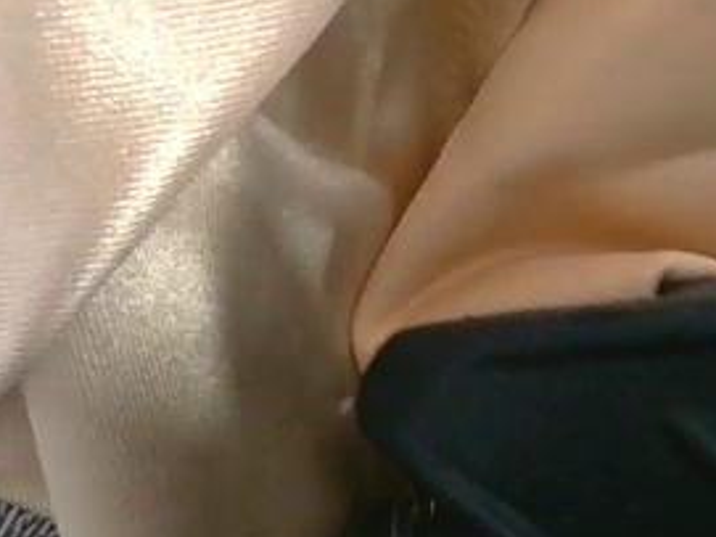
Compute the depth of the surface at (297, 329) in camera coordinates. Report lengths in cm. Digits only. 12.1
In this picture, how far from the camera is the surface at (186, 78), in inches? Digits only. 3.8
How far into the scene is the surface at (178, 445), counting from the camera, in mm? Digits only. 111
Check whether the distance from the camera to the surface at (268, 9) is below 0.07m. No
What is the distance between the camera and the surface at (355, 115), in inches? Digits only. 4.8
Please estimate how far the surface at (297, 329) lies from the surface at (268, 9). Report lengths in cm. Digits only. 3.5
